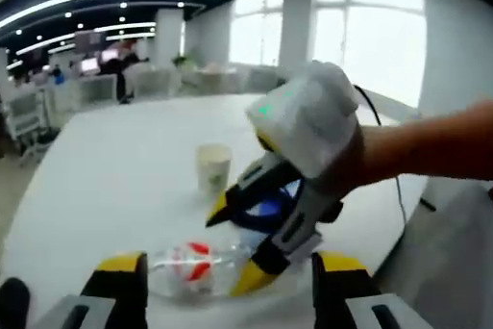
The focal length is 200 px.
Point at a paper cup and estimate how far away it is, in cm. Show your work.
Position in the image: (212, 156)
Edges: (208, 195), (215, 143)
Size in pixels = sqrt((215 - 208)^2 + (195 - 143)^2) = 52 px
Actual size: about 9.3 cm
Distance from the camera = focal length * actual size / size in pixels = 200 * 9.3 / 52 = 35.8 cm
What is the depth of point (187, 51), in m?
5.582
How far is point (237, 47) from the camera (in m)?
3.857
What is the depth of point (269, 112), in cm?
12.9
